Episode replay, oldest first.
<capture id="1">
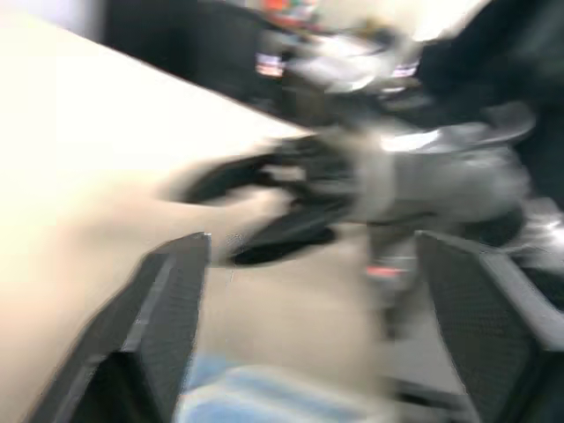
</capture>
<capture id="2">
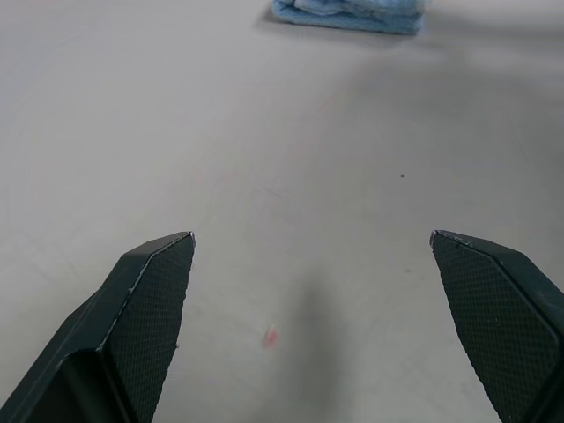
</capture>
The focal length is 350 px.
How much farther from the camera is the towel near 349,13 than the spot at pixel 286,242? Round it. It's 14 cm deeper.
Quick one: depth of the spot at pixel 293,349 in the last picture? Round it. Looks like 13 cm.
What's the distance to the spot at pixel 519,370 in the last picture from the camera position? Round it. It's about 6 cm away.
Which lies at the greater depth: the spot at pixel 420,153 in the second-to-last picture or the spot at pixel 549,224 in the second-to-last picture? The spot at pixel 549,224 in the second-to-last picture is the farther one.
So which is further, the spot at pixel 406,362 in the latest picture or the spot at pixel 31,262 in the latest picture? The more distant is the spot at pixel 31,262 in the latest picture.
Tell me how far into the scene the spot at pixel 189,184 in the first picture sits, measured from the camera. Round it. The camera is 24 cm from the spot at pixel 189,184 in the first picture.
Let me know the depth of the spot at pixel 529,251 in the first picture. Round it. Looks like 27 cm.
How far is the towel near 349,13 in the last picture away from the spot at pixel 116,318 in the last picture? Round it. Best guess: 33 cm.
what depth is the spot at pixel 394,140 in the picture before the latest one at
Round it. It's about 20 cm away.
